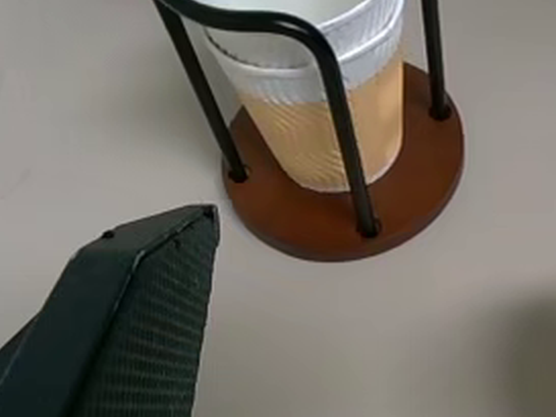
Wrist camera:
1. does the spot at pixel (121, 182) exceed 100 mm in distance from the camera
yes
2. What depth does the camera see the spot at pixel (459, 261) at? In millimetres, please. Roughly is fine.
310 mm
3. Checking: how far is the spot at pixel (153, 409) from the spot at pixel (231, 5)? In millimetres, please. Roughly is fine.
216 mm
